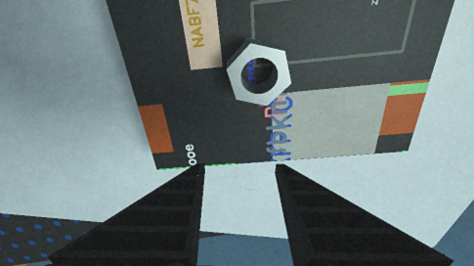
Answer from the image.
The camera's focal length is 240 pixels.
Where do I need to move, side to side and up and down, to be pointing at the book at (x=329, y=36)? Round it. Answer in a sentence. Centering the claw on the book at (x=329, y=36) means moving it 0.05 m to the right and 0.04 m up.
In 3D, how far are the fingertips from the nut at (x=270, y=84)? Round it. Answer in a sentence. The distance separating the nut at (x=270, y=84) from the fingertips is 0.06 m.
How far is it, along the gripper's heading, from the fingertips to the spot at (x=106, y=173)? Round it. Answer in a sentence. In the gripper's forward direction, the gap from the tips to the spot at (x=106, y=173) measures 0.09 m.
what's the in-plane offset to the spot at (x=9, y=29) from the tool tip's line
Round it. Answer in a sentence. In the plane perpendicular to the gripper's axis, the tool must move to align with the spot at (x=9, y=29) by 0.16 m to the left and 0.04 m up.
Give me the fingertip distance to the spot at (x=79, y=66). Round it. Answer in a sentence. Measured at the fingertips, my distance to the spot at (x=79, y=66) is 0.15 m.
Determine the left-right offset of the spot at (x=106, y=173) from the fingertips. Round it. Answer in a sentence. Relative to the jaws, the side-to-side position of the spot at (x=106, y=173) is 0.12 m to the left.
